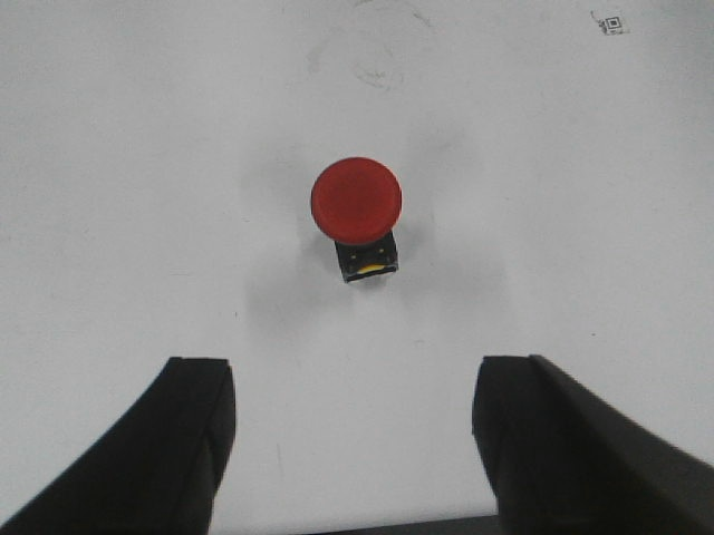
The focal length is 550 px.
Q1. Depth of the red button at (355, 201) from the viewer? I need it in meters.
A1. 0.227 meters

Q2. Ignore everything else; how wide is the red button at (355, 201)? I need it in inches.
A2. 1.5 inches

